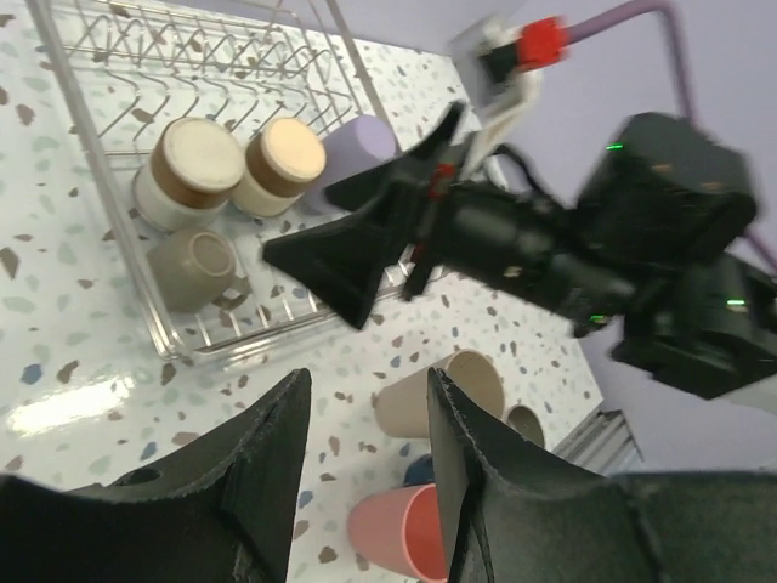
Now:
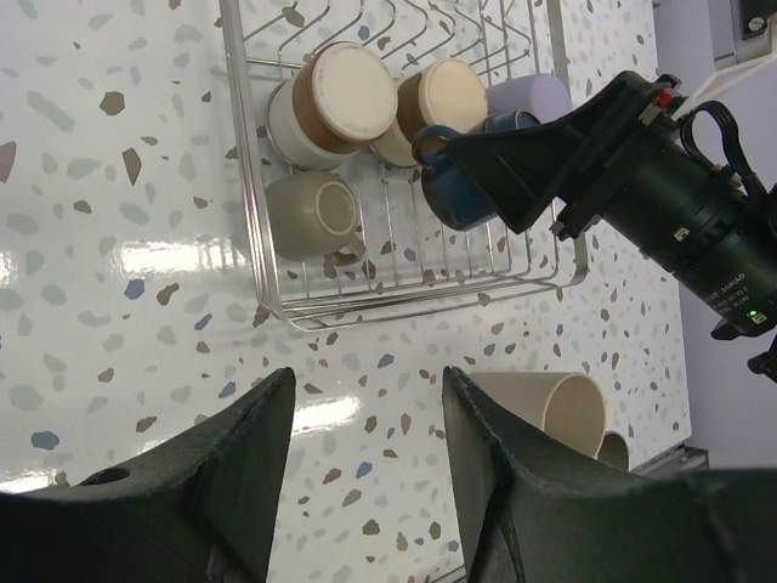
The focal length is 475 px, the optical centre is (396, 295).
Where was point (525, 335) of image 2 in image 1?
[425, 343]
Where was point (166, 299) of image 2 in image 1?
[67, 377]
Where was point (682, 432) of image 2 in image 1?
[595, 399]
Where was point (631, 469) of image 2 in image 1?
[558, 442]
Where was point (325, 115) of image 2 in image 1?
[182, 176]
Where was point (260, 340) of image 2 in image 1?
[172, 397]
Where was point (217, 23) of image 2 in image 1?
[72, 131]
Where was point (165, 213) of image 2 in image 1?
[52, 299]
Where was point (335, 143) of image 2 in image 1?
[198, 199]
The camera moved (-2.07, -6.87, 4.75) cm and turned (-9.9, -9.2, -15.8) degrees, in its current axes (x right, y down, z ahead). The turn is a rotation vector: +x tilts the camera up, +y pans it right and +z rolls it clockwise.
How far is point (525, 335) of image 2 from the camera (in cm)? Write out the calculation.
Same point in image 1: (425, 343)
Lens distortion: small
Without the rotation = (425, 343) rotated by (9.9, 9.2, 15.8) degrees = (499, 279)
Disparity in y = 279 - 335 = -56 px
Pixels from centre = 279 - 295 = -16 px
Depth = (focal length * move down - pixels from centre * move ahead) / disparity = (475 * (-6.87) - (-16) * 4.75) / (-56) = (-3263.25 - (-76)) / (-56) = -3187.25 / (-56) = 56.9 cm
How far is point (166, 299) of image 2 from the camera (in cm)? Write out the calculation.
Same point in image 1: (67, 377)
Lens distortion: small
Without the rotation = (67, 377) rotated by (9.9, 9.2, 15.8) degrees = (170, 217)
Disparity in y = 217 - 299 = -82 px
Pixels from centre = 217 - 295 = -78 px
Depth = (focal length * move down - pixels from centre * move ahead) / disparity = (475 * (-6.87) - (-78) * 4.75) / (-82) = (-3263.25 - (-370.5)) / (-82) = -2892.75 / (-82) = 35.3 cm
